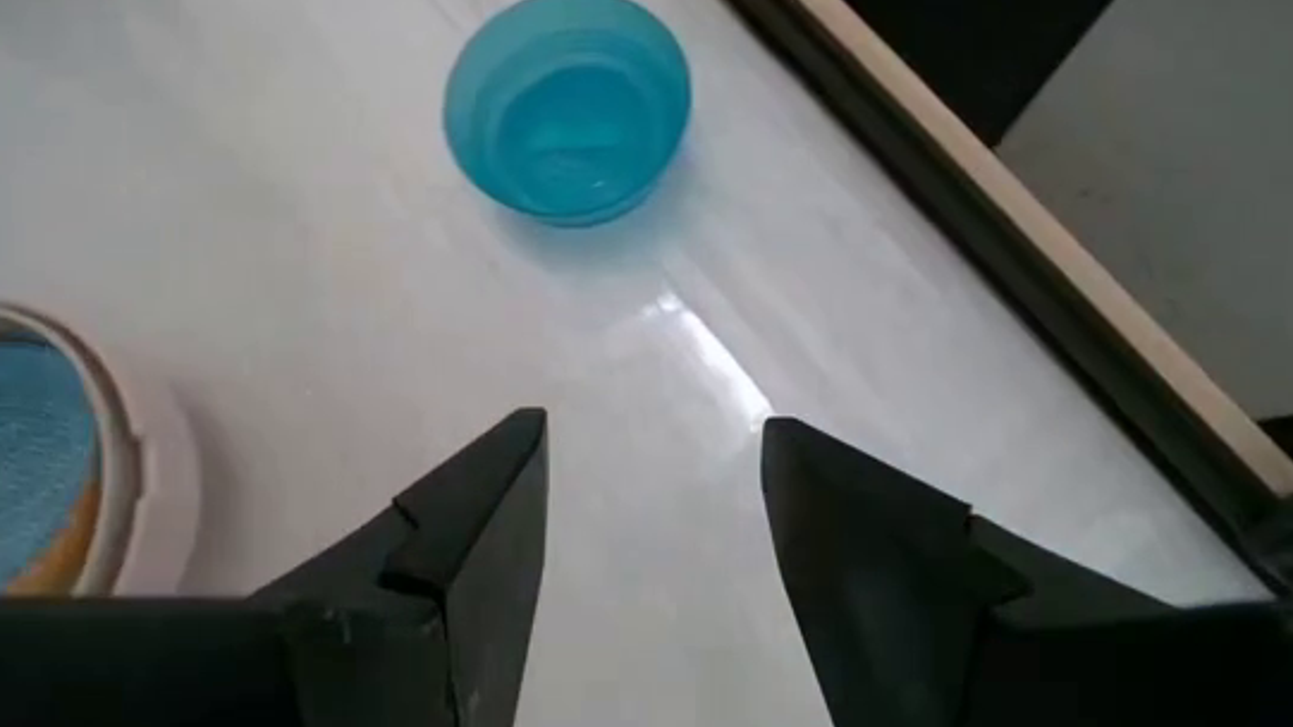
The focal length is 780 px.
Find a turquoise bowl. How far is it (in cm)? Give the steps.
Pixel: (570, 106)
Edge pixels: (463, 50), (672, 155)
Apparent size = sqrt((672 - 463)^2 + (155 - 50)^2) = 234 px
Real size ≈ 12.1 cm
Depth = focal length * real size / apparent size = 780 * 12.1 / 234 = 40.3 cm
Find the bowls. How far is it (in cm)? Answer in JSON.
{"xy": [58, 556], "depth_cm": 29.1}
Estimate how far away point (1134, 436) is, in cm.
33.9
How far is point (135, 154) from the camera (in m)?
0.473
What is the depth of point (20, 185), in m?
0.476
